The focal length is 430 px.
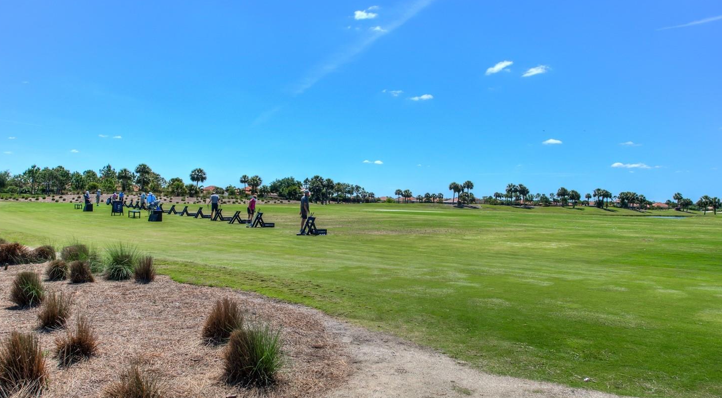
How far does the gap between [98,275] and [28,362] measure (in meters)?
7.07

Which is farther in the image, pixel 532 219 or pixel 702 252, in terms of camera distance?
pixel 532 219

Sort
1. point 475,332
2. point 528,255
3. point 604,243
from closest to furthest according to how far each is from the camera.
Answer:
point 475,332, point 528,255, point 604,243

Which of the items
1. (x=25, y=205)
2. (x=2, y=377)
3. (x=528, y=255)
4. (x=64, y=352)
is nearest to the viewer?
(x=2, y=377)

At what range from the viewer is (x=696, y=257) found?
19.9m

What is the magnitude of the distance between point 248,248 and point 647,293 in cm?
1433

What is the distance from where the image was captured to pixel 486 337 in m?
6.86

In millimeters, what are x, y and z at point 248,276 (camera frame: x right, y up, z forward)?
(-3020, -2104, 11640)

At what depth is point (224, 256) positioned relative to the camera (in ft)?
51.0

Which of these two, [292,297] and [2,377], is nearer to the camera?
[2,377]

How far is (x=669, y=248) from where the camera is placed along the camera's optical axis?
77.0 ft

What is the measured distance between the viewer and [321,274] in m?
12.3

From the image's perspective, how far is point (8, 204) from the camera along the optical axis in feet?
187

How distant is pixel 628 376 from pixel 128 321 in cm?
772

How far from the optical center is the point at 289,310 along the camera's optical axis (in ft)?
27.6

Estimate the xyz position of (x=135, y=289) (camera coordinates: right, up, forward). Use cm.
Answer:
(-508, -205, 984)

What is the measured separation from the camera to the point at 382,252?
18.4m

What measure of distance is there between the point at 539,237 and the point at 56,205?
57.6 meters

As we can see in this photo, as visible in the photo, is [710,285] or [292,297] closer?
[292,297]

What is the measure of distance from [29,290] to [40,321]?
1.81m

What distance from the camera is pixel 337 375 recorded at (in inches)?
216

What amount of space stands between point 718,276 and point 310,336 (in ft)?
47.1

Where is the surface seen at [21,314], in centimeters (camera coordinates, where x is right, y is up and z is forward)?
(-609, -207, 790)
